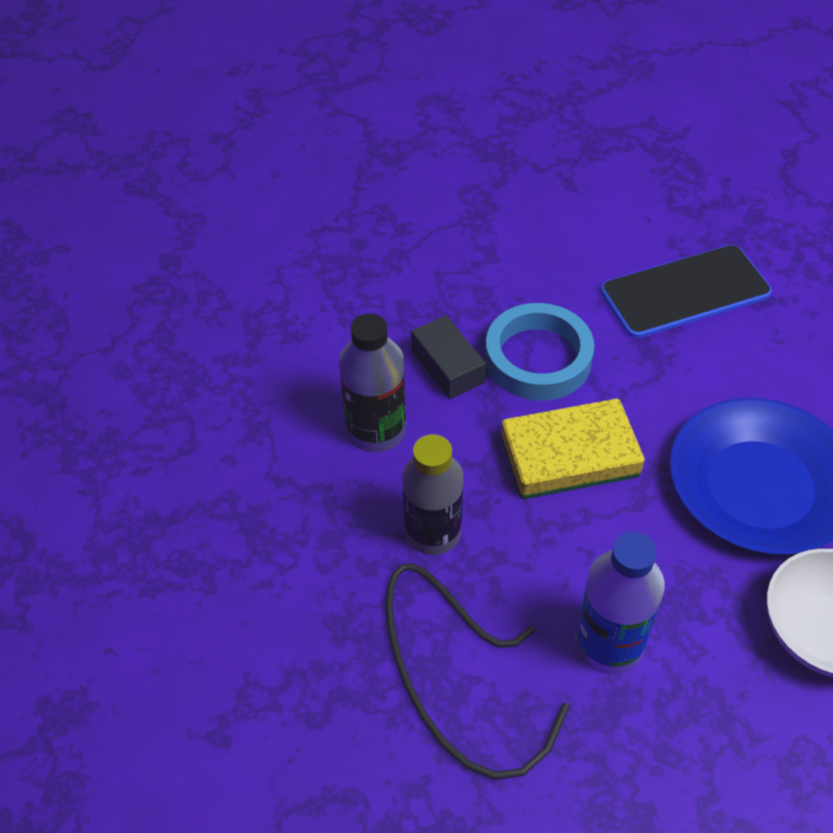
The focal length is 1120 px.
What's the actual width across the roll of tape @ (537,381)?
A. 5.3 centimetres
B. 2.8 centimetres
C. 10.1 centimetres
C. 10.1 centimetres

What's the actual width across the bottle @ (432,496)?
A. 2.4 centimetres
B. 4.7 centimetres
B. 4.7 centimetres

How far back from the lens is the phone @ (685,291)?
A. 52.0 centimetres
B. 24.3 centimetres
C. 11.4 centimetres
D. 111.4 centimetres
D. 111.4 centimetres

